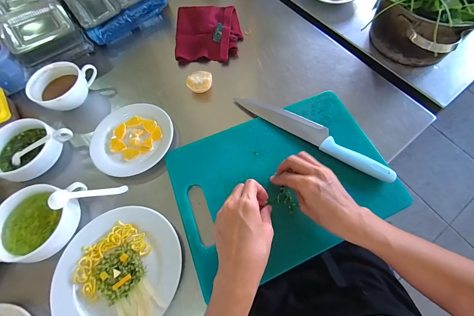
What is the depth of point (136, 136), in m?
0.448
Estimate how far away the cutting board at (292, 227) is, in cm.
41.9
